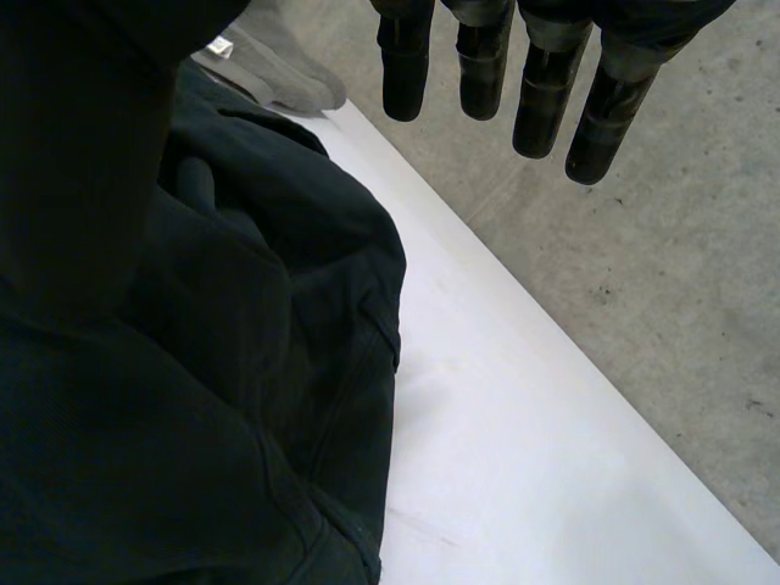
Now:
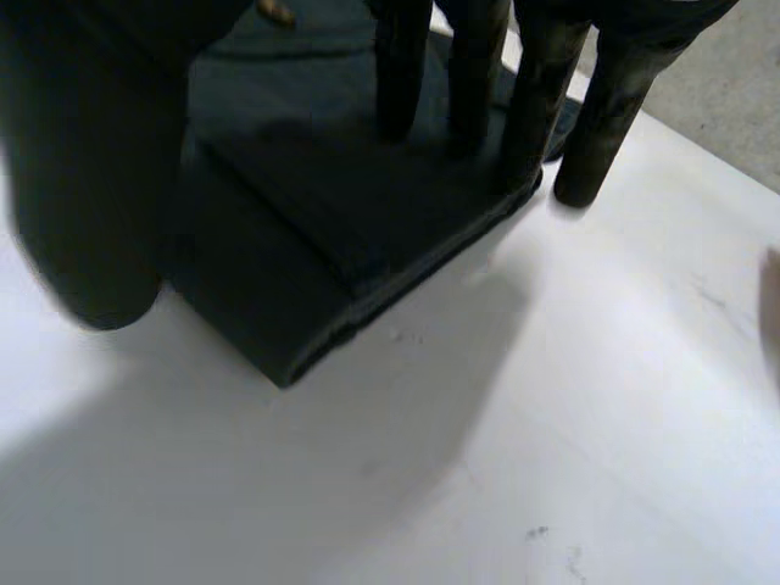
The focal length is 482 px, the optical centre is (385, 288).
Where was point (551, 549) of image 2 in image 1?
out of view
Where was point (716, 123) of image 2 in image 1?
[690, 437]
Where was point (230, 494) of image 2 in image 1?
out of view
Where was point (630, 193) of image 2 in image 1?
[608, 522]
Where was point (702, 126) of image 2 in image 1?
[679, 435]
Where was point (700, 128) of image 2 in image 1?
[676, 436]
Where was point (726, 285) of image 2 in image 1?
out of view
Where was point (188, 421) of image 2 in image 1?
out of view
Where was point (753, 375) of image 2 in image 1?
out of view
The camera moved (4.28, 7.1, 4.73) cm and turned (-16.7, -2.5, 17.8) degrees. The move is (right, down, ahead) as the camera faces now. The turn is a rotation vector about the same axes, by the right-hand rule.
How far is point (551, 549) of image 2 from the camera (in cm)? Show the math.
In image 1: out of view, so can't triangulate
Depth by eye ≈ 11.7 cm
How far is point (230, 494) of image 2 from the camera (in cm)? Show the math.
In image 1: out of view, so can't triangulate
Depth by eye ≈ 9.8 cm
